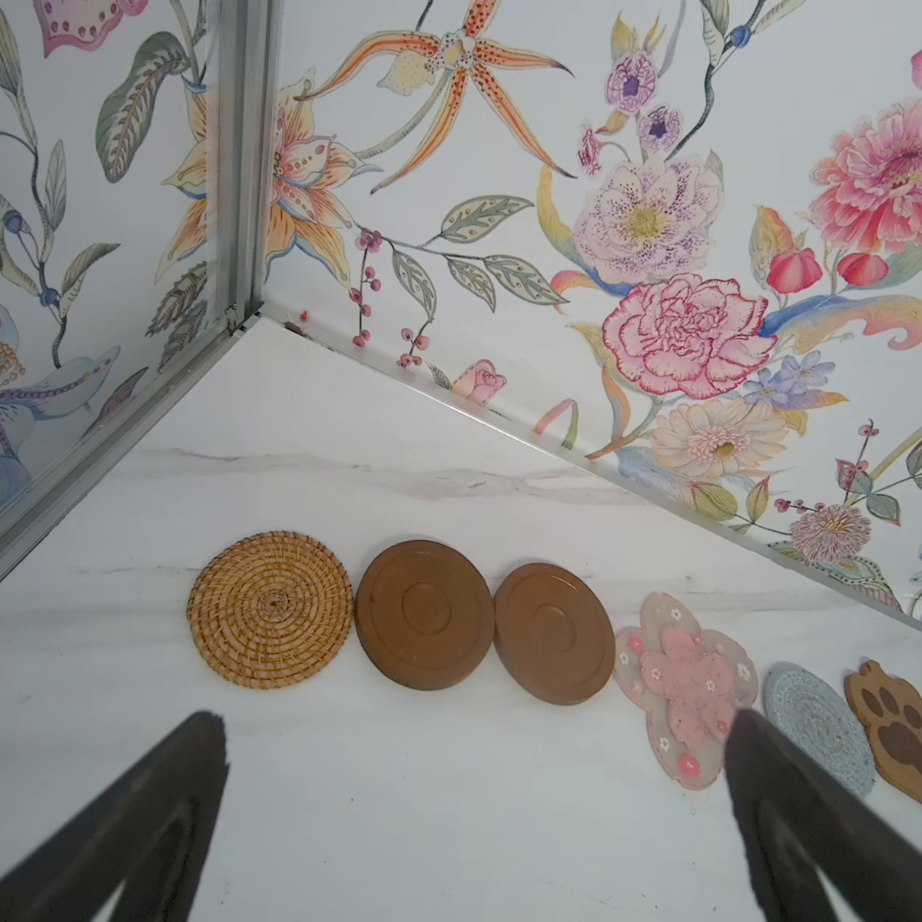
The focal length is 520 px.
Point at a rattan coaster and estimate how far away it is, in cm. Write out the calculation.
Position in the image: (270, 600)
Endpoints: (238, 542), (306, 678)
Apparent size = sqrt((306 - 238)^2 + (678 - 542)^2) = 152 px
Actual size ≈ 10.5 cm
Distance from the camera = focal length * actual size / apparent size = 520 * 10.5 / 152 = 35.9 cm
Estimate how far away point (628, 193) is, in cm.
44.7
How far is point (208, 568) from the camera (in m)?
0.36
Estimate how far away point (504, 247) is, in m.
0.50
